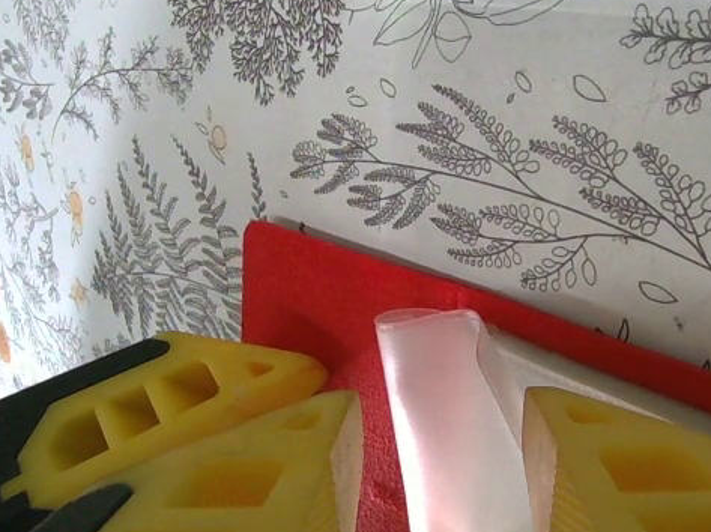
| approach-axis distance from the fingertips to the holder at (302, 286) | 6 cm |
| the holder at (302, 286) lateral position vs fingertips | left by 4 cm |
